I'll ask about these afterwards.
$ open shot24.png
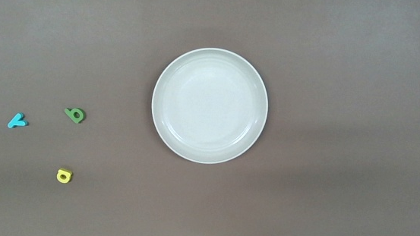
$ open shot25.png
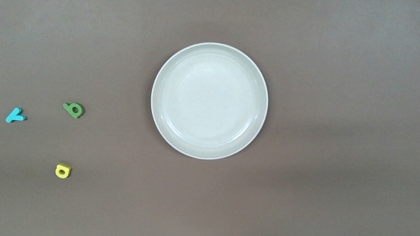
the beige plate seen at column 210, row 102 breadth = 7.8 inches
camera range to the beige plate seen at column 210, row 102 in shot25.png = 20.4 inches
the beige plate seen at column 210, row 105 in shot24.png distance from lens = 20.5 inches
